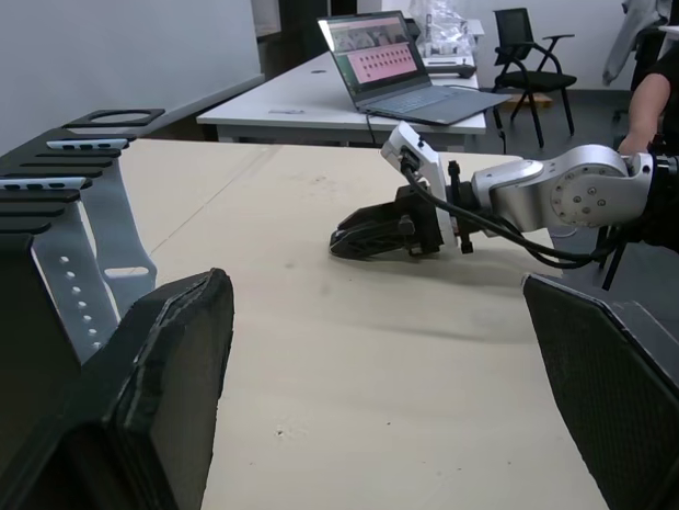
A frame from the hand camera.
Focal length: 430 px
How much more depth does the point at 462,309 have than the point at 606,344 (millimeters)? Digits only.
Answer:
268
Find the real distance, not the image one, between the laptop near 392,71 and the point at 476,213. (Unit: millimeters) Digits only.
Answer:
807
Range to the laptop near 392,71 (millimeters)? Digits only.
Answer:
1055
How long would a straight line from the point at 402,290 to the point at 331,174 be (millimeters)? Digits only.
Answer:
287
